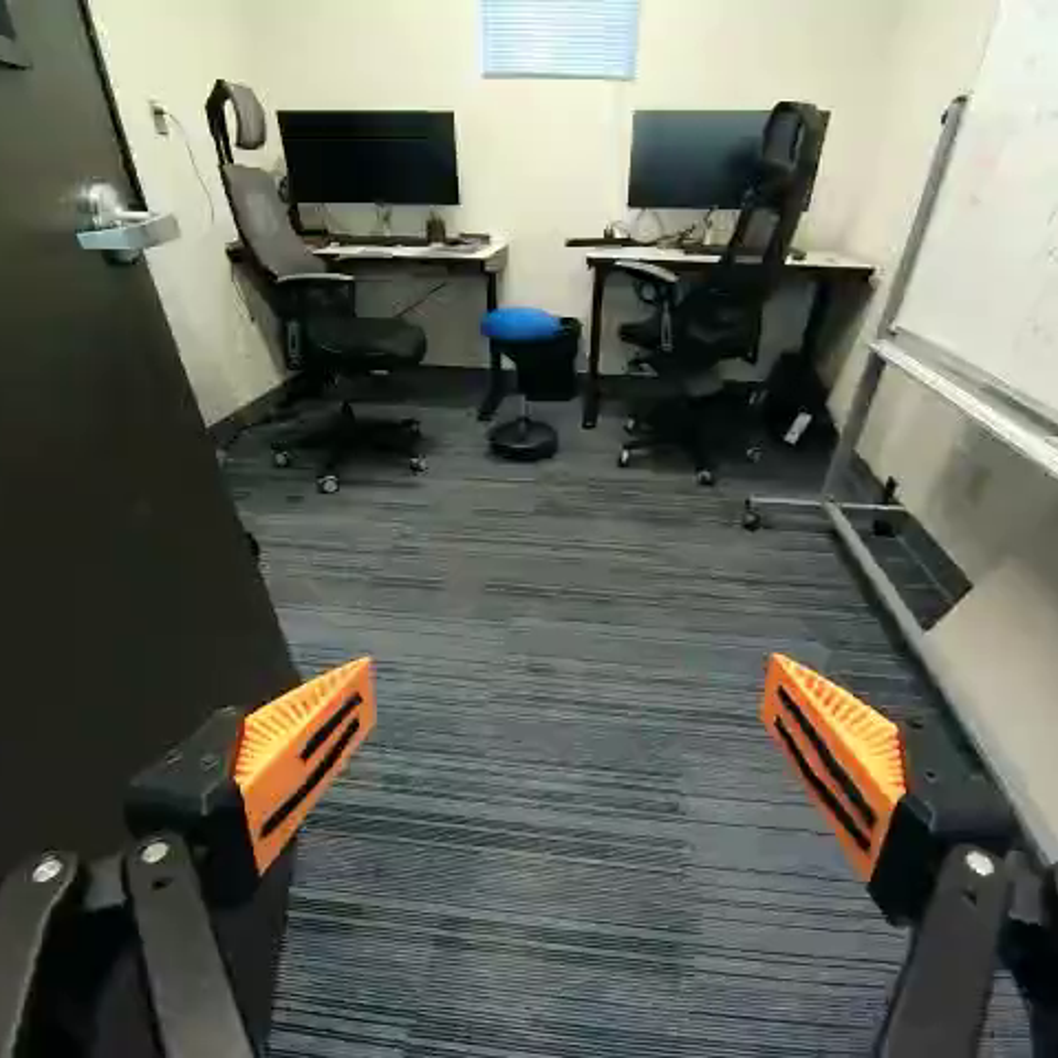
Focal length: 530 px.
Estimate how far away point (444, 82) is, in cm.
243.4
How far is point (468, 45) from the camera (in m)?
2.354
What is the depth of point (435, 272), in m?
2.900
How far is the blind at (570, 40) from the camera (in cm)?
238.8
